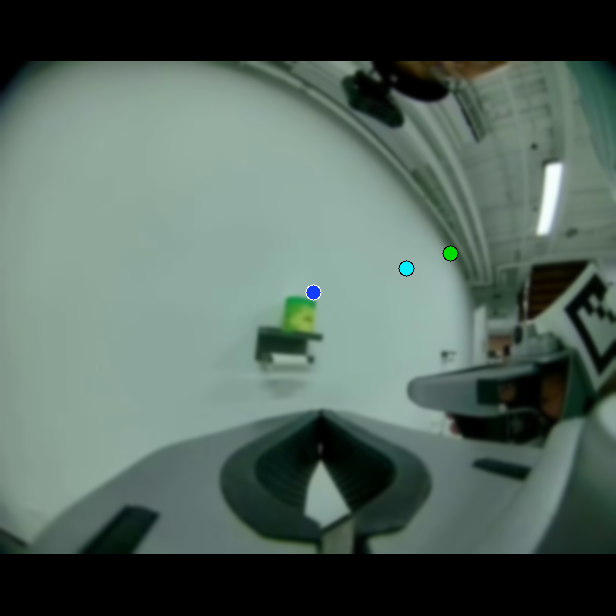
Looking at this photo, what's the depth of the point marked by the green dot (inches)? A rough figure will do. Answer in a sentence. The point marked by the green dot sits 78 inches from the camera.
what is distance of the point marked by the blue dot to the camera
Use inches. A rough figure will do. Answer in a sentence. The distance from the camera to the point marked by the blue dot comes out to 24 inches.
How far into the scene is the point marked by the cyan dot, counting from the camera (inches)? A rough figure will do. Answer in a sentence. The camera sees the point marked by the cyan dot at a depth of 41 inches.
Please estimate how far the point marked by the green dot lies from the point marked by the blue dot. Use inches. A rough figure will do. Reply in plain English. Straight-line distance, the point marked by the green dot to the point marked by the blue dot: 101 inches.
